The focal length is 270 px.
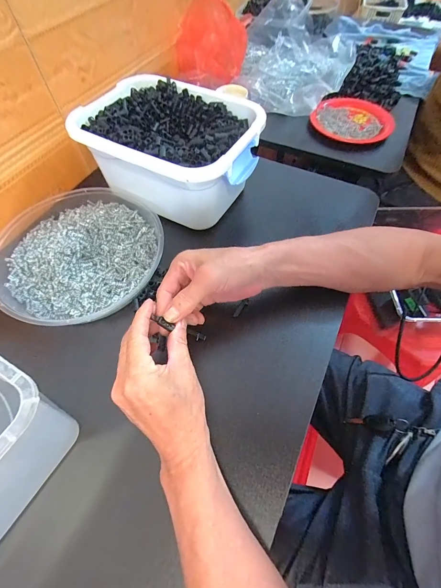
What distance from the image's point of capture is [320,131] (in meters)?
0.560

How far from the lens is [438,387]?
441mm

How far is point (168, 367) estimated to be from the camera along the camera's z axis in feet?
0.820

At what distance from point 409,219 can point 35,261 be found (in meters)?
0.895

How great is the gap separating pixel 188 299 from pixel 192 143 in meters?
0.233

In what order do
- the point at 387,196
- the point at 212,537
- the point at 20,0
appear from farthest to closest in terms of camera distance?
1. the point at 387,196
2. the point at 20,0
3. the point at 212,537

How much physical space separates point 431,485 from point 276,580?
25.9 cm

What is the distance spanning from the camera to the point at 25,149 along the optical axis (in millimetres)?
398

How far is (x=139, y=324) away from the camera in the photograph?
0.835 feet

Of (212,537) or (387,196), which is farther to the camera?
(387,196)

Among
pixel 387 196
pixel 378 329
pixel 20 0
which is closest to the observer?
pixel 20 0

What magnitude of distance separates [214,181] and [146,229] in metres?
0.133

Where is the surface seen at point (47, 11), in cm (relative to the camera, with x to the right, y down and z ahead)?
(-22.5, -36.8, 35.4)

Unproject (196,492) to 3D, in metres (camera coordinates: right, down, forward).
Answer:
(-0.020, 0.163, 0.222)

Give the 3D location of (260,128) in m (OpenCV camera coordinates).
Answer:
(0.057, -0.233, 0.384)

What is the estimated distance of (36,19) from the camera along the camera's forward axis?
1.144ft

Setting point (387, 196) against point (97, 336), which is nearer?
point (97, 336)

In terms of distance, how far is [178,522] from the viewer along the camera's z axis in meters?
0.222

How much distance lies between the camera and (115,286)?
0.361 metres

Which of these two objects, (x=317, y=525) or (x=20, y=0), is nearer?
(x=20, y=0)

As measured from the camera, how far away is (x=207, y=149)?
14.12 inches

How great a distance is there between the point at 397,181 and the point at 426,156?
0.074 meters

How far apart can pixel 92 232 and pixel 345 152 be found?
49.7 cm
